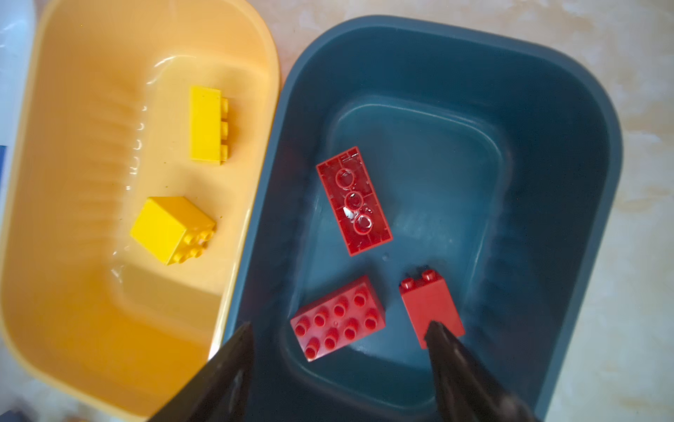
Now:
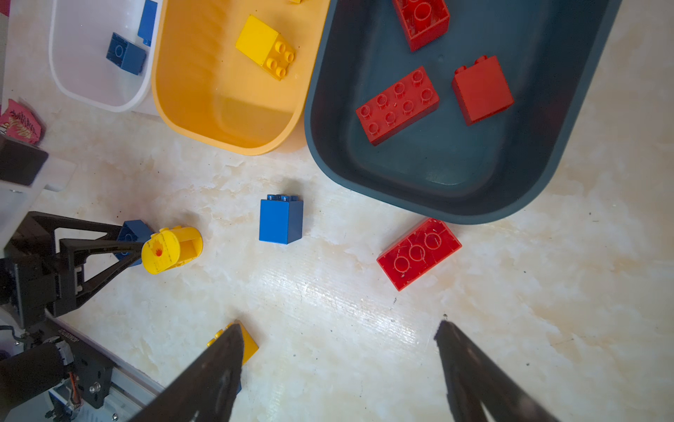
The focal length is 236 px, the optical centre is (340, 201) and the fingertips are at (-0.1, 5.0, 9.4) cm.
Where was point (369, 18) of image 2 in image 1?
[304, 201]
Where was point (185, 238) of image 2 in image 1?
out of view
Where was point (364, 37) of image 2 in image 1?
[299, 223]
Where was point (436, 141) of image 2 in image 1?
[384, 350]
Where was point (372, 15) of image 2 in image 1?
[307, 198]
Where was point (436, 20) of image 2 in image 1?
[377, 240]
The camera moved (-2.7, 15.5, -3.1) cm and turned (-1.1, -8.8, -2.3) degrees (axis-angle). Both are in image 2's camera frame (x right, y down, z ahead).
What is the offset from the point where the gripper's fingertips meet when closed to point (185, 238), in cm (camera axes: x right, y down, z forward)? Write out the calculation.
In image 1: out of view, so can't triangulate
Depth by eye ≈ 27.7 cm
Right of the camera ≈ -18.3 cm
Down from the camera ≈ 4.1 cm
From the fingertips = (right, down, depth) - fingertips = (-18.3, 4.1, 27.7) - (-0.1, 5.0, 9.4) = (-18.2, -0.9, 18.3) cm
Would the fingertips close on that exact spot? no
